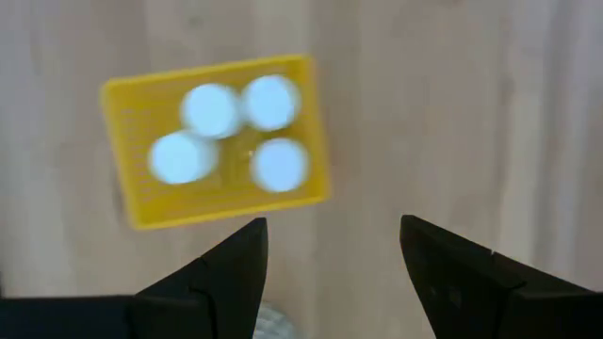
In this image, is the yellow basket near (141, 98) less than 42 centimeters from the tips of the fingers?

Yes

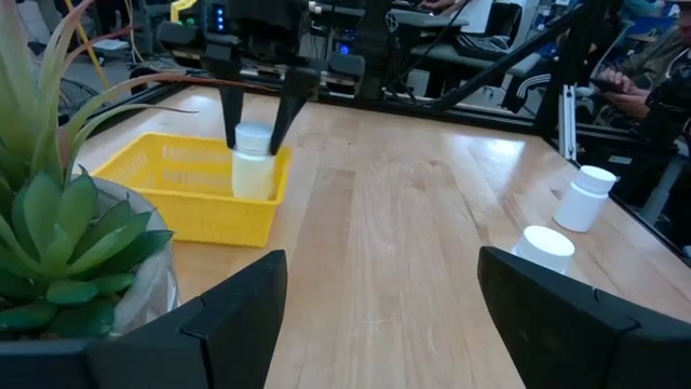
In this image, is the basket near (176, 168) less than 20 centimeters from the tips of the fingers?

No

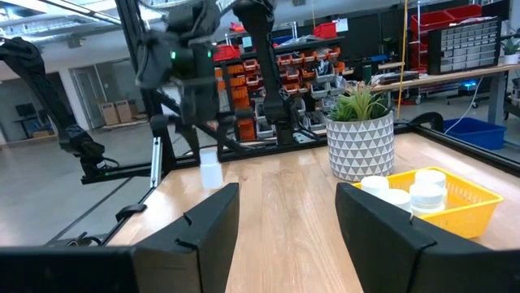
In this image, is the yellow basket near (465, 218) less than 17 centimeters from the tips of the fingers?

No

